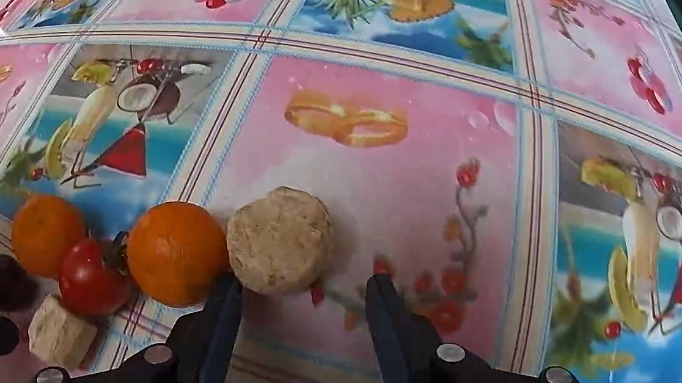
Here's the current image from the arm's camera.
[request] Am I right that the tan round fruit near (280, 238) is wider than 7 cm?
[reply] No.
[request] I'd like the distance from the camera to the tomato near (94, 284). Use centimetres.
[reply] Approximately 11.3 cm.
